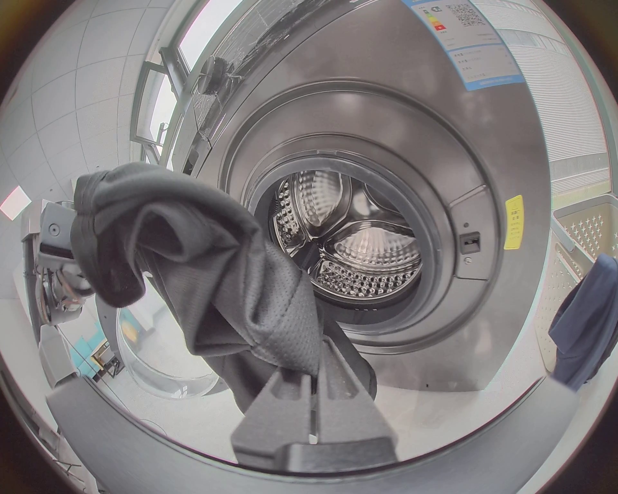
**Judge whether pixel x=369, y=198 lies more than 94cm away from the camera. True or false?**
False.

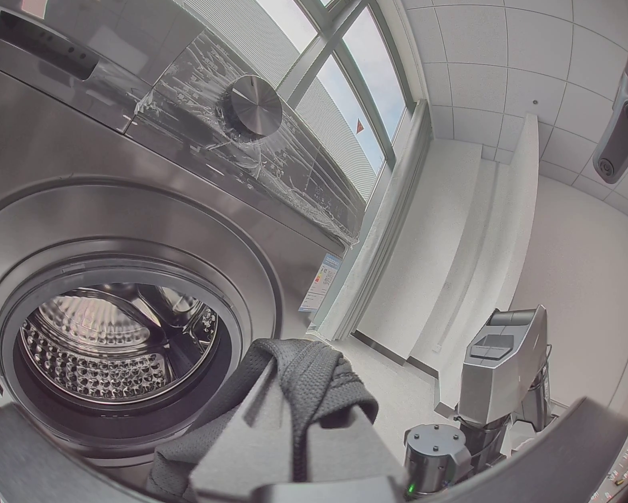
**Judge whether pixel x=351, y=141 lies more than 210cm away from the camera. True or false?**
False.

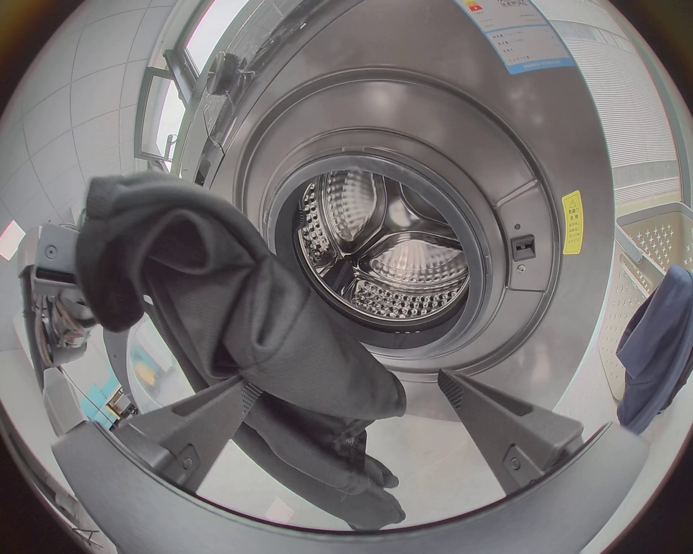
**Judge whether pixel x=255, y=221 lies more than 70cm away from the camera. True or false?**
False.

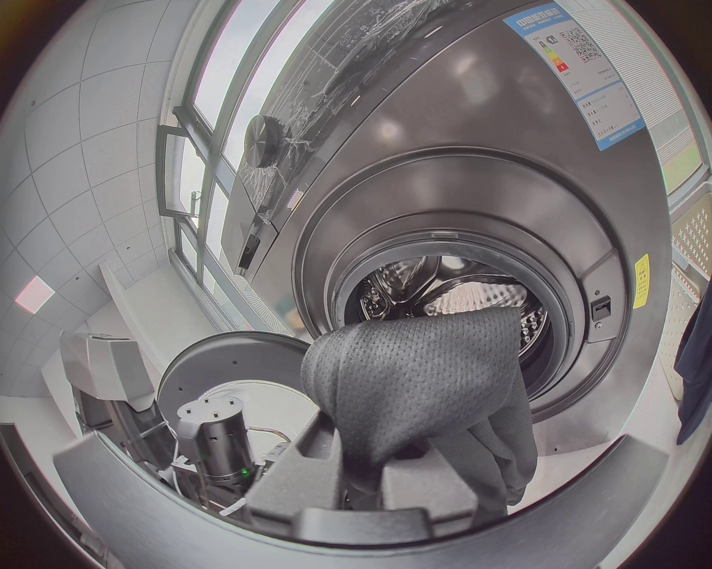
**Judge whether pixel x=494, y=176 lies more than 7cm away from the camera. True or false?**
True.

